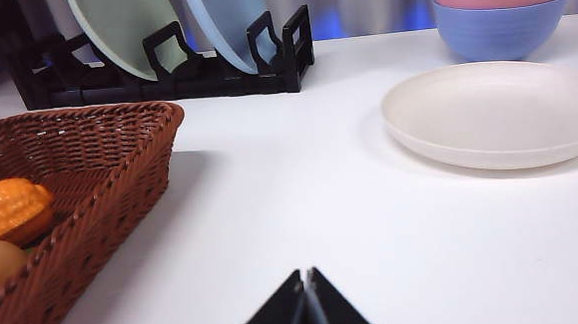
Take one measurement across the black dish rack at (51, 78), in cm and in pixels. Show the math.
Real size: about 41.9 cm
Opposite edges: (14, 81), (312, 47)
Size in the image = sqrt((312 - 14)^2 + (81 - 47)^2) = 300 px
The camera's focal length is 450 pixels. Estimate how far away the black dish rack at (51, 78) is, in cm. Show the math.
Depth = focal length * real size / size in the image = 450 * 41.9 / 300 = 62.9 cm
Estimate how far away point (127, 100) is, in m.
0.62
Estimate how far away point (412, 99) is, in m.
0.46
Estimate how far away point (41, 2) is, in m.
0.80
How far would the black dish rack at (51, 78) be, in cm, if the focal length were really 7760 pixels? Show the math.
Depth = focal length * real size / size in the image = 7760 * 41.9 / 300 = 1083.8 cm
